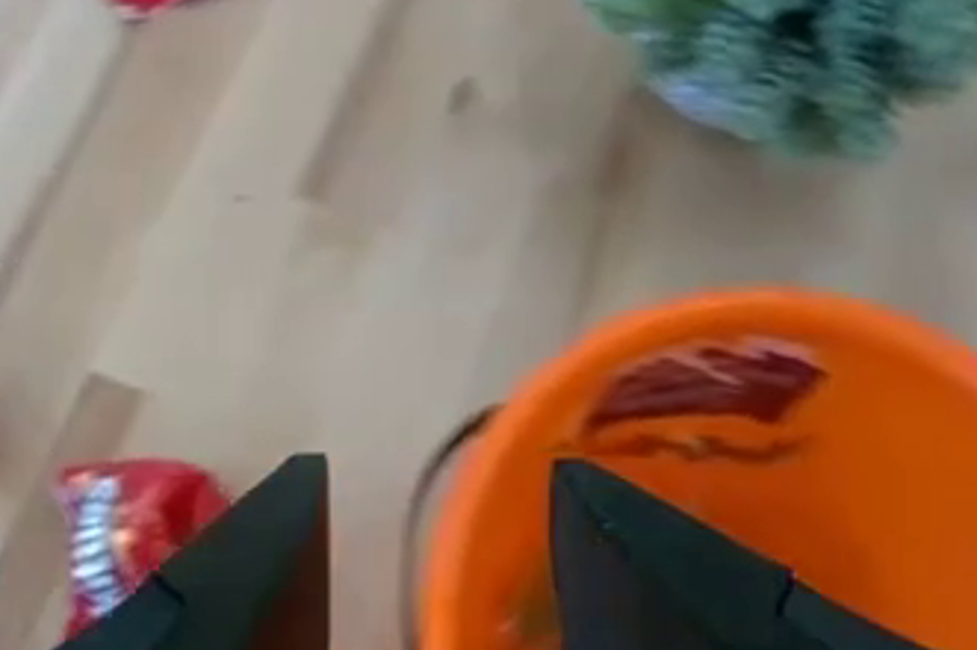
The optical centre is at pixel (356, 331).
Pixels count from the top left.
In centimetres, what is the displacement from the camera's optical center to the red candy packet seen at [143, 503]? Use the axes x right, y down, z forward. (-7.0, 5.7, 31.5)
